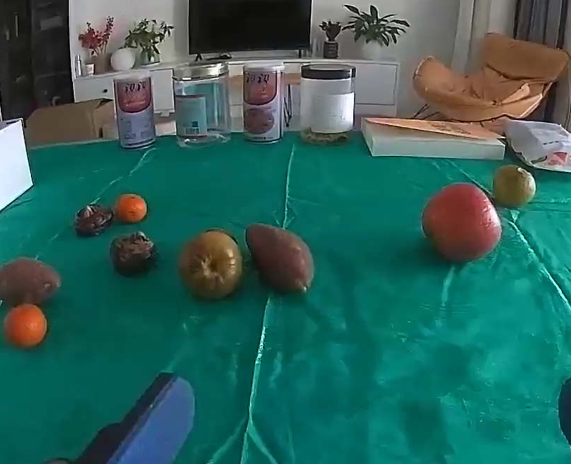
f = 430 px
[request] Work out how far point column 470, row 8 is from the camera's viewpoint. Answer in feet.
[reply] 8.0 feet
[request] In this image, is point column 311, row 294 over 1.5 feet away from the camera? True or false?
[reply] false
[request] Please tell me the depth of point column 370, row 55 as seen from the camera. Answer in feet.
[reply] 9.1 feet
